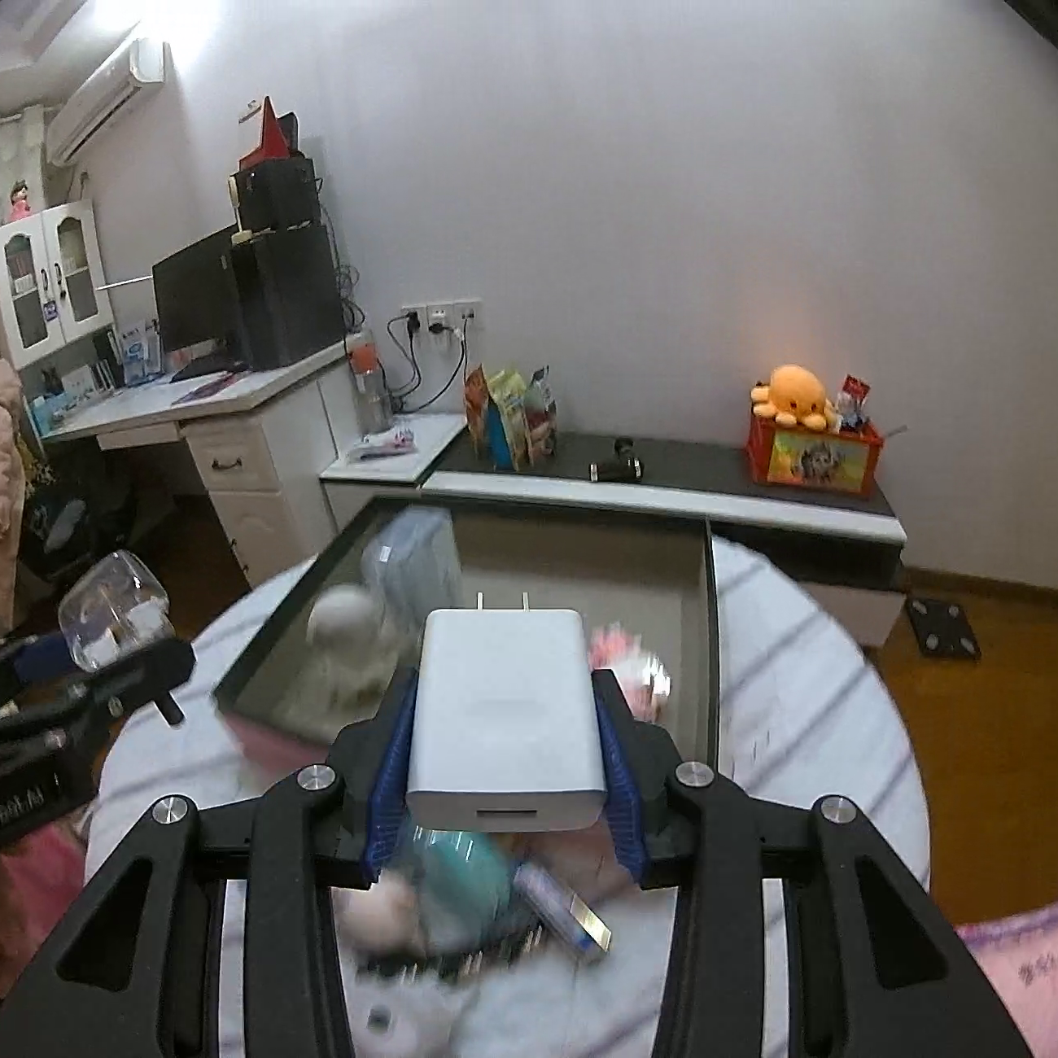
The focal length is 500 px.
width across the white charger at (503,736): 1.5 inches
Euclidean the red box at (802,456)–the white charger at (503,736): 45.8 inches
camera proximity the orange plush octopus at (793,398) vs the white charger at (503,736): the white charger
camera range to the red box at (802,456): 39.0 inches
